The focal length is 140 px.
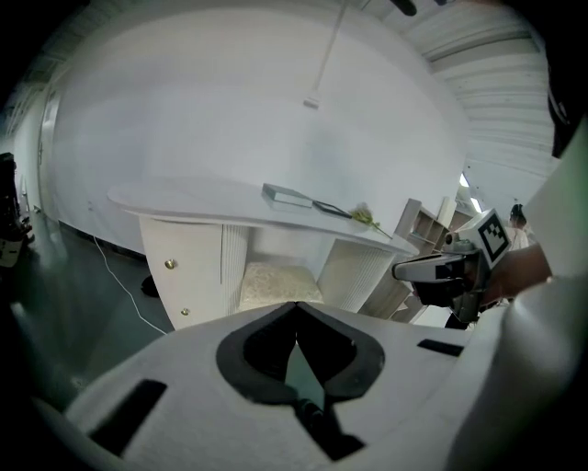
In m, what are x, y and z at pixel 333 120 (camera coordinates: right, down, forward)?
(0.236, -0.694, 0.688)

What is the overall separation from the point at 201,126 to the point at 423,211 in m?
1.769

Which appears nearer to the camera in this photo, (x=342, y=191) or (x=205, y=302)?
(x=205, y=302)

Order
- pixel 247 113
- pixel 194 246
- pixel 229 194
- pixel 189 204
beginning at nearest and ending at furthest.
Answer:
pixel 189 204, pixel 194 246, pixel 229 194, pixel 247 113

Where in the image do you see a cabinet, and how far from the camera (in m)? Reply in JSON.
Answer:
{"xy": [179, 268], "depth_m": 0.319}

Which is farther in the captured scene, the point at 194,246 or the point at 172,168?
the point at 172,168

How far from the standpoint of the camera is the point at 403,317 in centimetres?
128.9

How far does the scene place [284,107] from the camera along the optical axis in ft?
2.044

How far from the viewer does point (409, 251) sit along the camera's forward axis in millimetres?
409

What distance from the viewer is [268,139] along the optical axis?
0.684m

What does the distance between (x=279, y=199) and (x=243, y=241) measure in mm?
203

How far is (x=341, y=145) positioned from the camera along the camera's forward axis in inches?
29.82

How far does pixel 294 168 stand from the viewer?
771 mm

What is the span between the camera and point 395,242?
457mm

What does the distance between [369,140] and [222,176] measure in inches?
38.18

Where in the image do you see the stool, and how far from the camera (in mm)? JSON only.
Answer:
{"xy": [275, 281], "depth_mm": 601}

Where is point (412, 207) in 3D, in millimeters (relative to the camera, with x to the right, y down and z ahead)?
(1004, -226, 954)

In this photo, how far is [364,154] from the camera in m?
0.797

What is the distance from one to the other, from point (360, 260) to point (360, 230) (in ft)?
0.523
